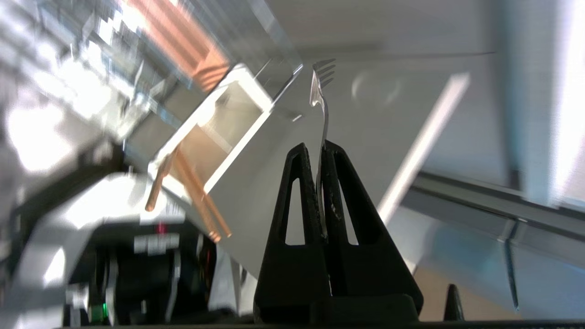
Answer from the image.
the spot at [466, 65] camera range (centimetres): 37.5
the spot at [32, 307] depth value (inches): 22.1
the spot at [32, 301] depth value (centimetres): 56.2
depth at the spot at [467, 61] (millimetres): 369
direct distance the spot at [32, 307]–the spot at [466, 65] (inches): 33.3
